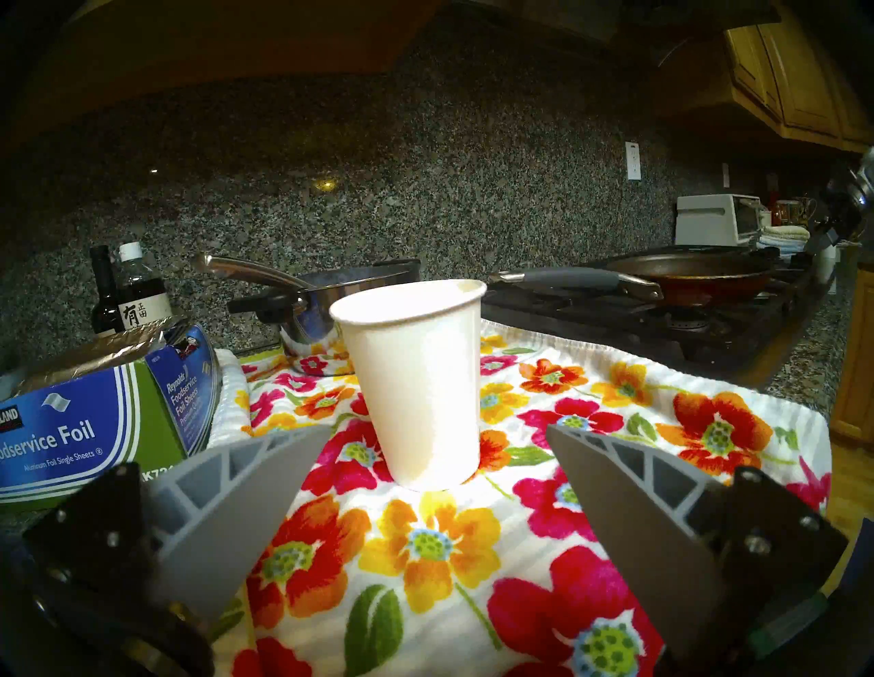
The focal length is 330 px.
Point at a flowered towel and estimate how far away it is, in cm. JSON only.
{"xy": [487, 577], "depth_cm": 12.9}
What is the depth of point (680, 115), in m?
0.888
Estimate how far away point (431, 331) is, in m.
0.146
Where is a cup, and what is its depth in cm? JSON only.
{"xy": [411, 337], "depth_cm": 14.4}
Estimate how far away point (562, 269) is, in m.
0.316
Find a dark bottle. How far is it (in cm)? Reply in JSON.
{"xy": [144, 302], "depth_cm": 38.0}
